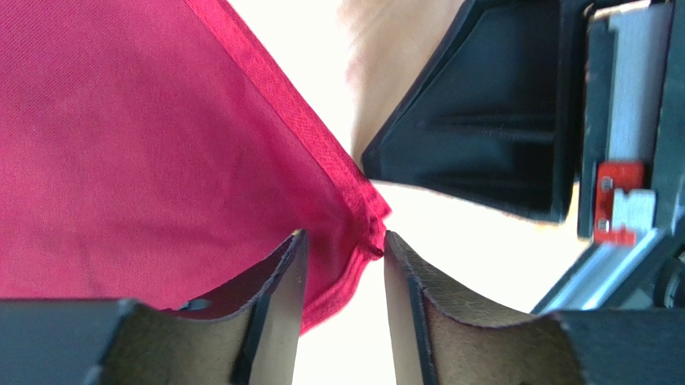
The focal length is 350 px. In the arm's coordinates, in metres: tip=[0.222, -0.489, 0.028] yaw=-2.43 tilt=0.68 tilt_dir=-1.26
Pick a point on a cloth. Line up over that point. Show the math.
Cloth: pixel (174, 159)
Spot straight below the gripper: (337, 230)
Offset right in the picture: about -0.066 m
Offset up in the picture: about 0.036 m
Picture right, in the arm's axes = (cos(yaw), sin(yaw)) = (cos(-2.43), sin(-2.43)) = (-0.757, -0.653)
Picture up, in the arm's axes = (-sin(yaw), cos(yaw)) = (0.653, -0.757)
Move = offset right * picture right + offset up * picture up = -0.066 * (-0.757, -0.653) + 0.036 * (0.653, -0.757) = (0.073, 0.016) m
Goal = tip + move = (0.222, -0.489) + (0.073, 0.016) = (0.295, -0.473) m
Distance to move = sqrt(0.073^2 + 0.016^2) = 0.075 m
Lined up before the move (within 0.02 m)? 0.075 >= 0.02, so no
